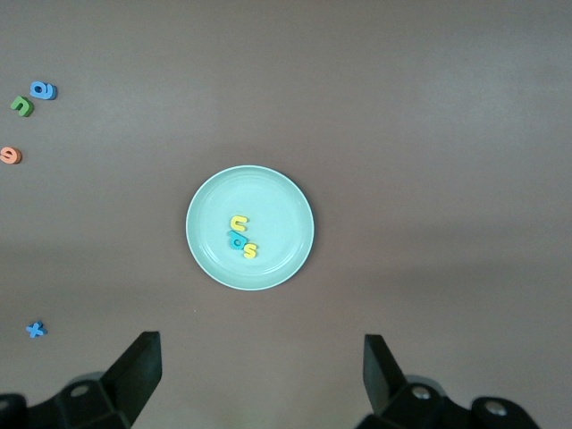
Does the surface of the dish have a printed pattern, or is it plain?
The surface of the dish is plain, with no printed pattern.

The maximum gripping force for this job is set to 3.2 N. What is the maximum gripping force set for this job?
The maximum gripping force is set to 3.2 N.

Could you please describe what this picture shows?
The picture shows a turquoise plate holding a few small colourful letter-shaped pieces on a plain grey-brown surface, with more small colourful pieces to the left and two dark gripper fingers at the bottom edge.

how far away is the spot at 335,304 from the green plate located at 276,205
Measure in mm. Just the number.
196

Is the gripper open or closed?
The gripper is open.

